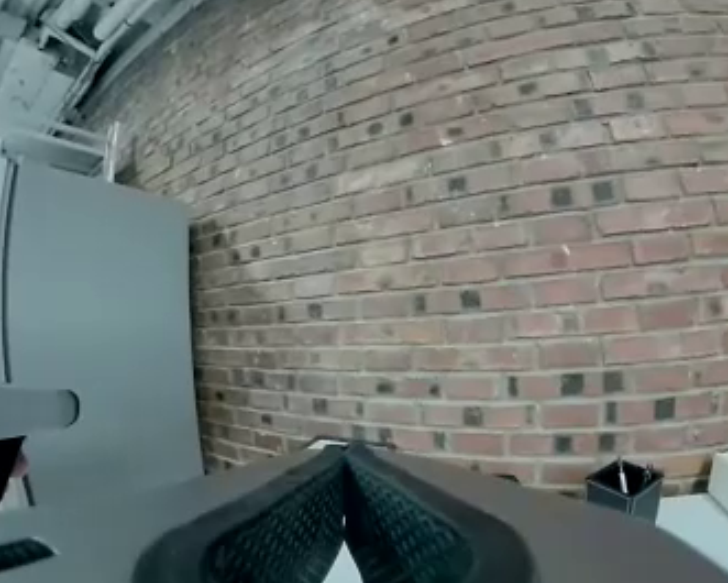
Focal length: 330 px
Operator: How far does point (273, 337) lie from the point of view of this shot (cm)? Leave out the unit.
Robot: 84.2
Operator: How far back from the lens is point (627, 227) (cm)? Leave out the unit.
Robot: 52.2
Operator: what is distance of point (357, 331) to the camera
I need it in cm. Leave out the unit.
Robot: 74.4
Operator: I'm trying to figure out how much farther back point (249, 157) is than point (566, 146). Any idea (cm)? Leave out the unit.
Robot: 32.9
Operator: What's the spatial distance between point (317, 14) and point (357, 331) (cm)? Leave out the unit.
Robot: 93.0
